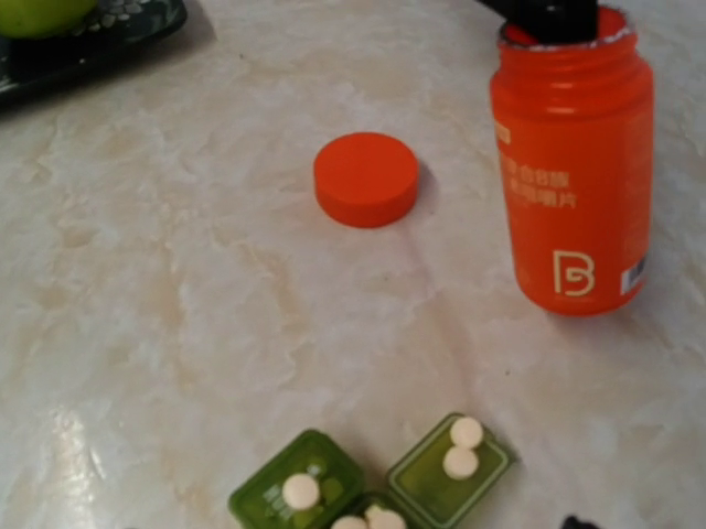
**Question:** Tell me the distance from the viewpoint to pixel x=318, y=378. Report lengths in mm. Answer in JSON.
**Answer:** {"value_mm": 225}

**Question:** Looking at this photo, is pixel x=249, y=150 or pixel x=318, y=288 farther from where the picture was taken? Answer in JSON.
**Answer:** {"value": "pixel x=249, y=150"}

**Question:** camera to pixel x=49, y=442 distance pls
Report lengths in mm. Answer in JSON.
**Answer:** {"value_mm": 208}

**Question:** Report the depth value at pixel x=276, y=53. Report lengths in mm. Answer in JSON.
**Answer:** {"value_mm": 366}

